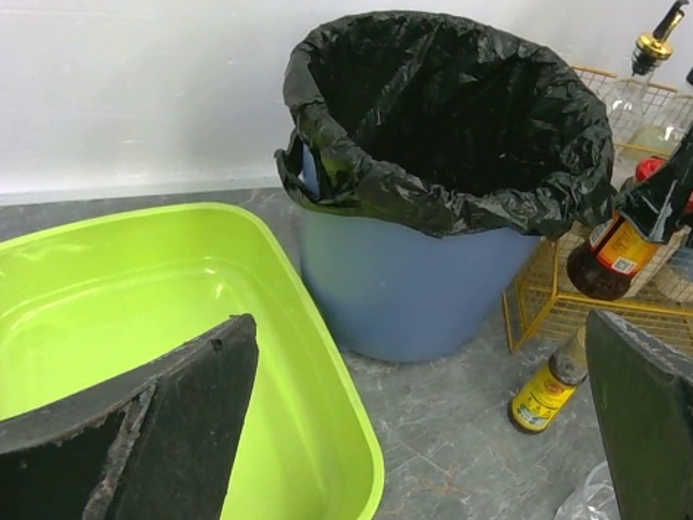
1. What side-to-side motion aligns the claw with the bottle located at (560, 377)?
Right by 0.120 meters
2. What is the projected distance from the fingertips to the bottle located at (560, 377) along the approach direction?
0.164 meters
